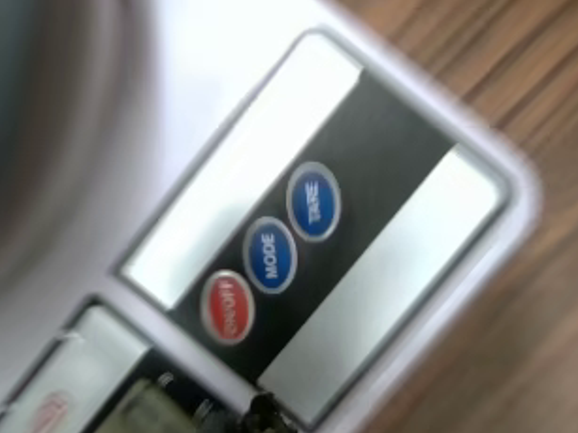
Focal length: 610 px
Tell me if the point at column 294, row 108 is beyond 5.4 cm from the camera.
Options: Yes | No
Yes
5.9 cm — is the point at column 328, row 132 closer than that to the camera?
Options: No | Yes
No
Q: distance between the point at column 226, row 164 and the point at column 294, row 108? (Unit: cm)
1.8 cm
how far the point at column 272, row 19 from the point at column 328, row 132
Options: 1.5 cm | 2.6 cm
2.6 cm
